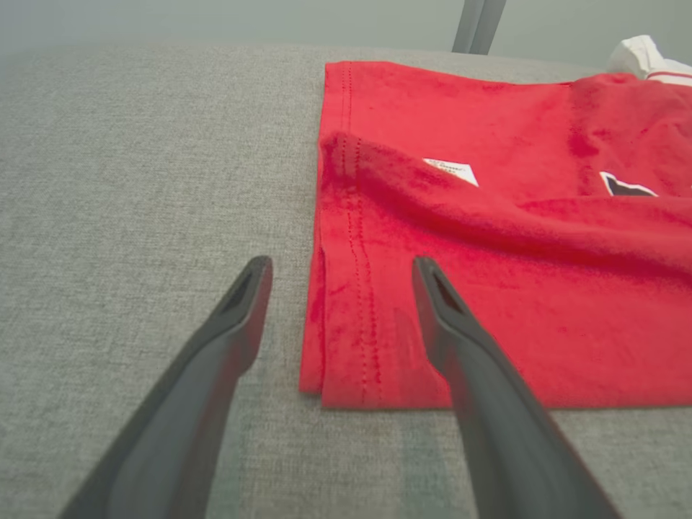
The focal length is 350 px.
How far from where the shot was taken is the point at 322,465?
10.6cm

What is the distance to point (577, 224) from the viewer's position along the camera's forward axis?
0.154m

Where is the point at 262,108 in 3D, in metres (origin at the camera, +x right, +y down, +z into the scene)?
(-0.052, -0.096, 0.216)

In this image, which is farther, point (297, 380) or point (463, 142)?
point (463, 142)

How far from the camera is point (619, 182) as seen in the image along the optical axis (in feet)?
0.591

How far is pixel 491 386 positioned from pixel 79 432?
0.119 metres

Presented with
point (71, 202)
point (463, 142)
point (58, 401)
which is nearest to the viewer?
point (58, 401)

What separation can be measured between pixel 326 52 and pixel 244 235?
0.705 feet

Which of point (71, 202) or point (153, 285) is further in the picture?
point (71, 202)

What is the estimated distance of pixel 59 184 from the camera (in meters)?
0.164

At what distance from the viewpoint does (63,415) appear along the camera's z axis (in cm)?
10.6

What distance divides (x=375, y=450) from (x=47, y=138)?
233 millimetres

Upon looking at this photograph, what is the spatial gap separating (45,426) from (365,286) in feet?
0.372

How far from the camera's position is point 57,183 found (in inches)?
6.46

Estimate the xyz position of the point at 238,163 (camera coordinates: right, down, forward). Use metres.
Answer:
(-0.055, -0.051, 0.180)

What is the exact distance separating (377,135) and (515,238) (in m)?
0.096

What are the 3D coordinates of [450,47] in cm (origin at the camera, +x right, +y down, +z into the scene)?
(18.2, -36.7, 59.4)

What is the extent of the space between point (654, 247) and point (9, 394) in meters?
0.244

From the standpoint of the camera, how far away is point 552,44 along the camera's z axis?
1.971ft

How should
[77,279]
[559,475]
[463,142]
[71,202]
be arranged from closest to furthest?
[559,475]
[77,279]
[71,202]
[463,142]

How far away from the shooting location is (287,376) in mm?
119

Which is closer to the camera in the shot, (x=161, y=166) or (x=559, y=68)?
(x=161, y=166)

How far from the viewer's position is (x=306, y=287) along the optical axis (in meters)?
0.139
